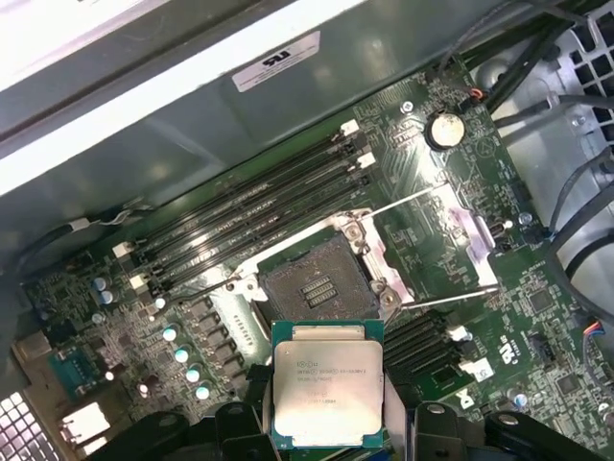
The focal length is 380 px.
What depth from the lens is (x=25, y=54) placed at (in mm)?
240

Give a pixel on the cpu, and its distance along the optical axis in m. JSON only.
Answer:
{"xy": [326, 385], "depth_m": 0.143}

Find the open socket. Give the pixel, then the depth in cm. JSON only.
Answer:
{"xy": [317, 289], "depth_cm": 23.3}

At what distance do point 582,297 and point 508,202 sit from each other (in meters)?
0.073

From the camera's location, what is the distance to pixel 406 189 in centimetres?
23.2

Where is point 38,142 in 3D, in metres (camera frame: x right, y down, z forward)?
(-0.058, -0.020, 0.081)

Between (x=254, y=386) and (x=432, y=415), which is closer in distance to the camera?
(x=432, y=415)

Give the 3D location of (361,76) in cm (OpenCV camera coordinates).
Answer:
(2.7, -7.8, 18.6)

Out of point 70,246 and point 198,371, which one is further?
point 198,371

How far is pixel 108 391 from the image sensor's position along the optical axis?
0.223 metres

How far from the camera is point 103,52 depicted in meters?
0.079

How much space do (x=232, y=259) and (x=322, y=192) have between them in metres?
0.068

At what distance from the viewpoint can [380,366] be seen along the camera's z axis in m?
0.143

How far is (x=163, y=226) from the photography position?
22.9 centimetres

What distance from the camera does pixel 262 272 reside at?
232 millimetres

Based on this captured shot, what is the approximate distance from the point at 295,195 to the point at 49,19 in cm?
19.4

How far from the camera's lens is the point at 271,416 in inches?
5.47

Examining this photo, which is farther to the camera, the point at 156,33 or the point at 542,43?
the point at 542,43

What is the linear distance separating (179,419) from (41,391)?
0.161m
